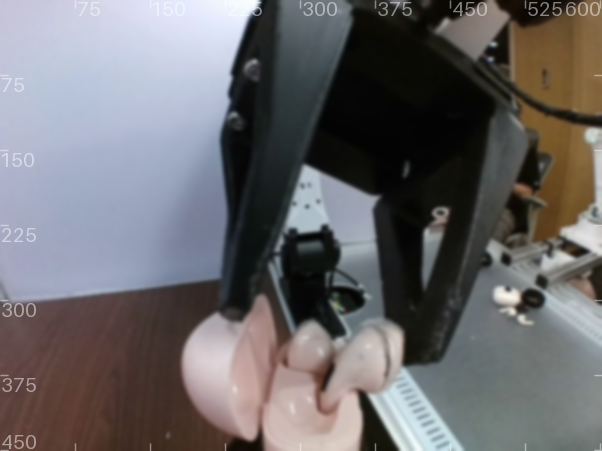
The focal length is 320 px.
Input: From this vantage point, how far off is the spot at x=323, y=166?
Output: Close to 0.124 m.
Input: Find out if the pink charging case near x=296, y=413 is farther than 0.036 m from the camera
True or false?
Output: true
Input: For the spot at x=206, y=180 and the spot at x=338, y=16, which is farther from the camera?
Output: The more distant is the spot at x=206, y=180.
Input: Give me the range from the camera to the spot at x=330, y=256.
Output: 0.461 m.
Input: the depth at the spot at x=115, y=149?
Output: Maybe 0.540 m.
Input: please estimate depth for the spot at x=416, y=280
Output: 0.093 m from the camera.
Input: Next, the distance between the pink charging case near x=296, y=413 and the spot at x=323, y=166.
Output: Approximately 0.092 m.
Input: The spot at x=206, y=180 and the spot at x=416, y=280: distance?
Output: Best guess: 0.584 m.
